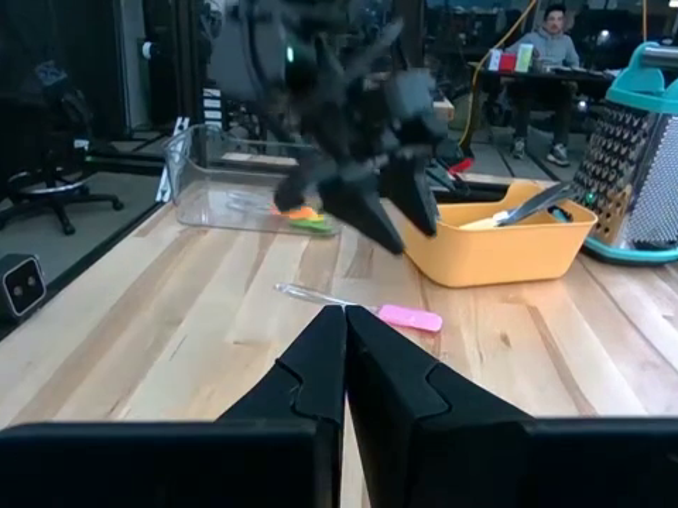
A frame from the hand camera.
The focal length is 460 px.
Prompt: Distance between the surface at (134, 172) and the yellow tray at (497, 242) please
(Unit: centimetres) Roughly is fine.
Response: approximately 64 centimeters

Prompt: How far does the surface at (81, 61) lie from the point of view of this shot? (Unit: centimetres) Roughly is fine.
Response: approximately 304 centimeters

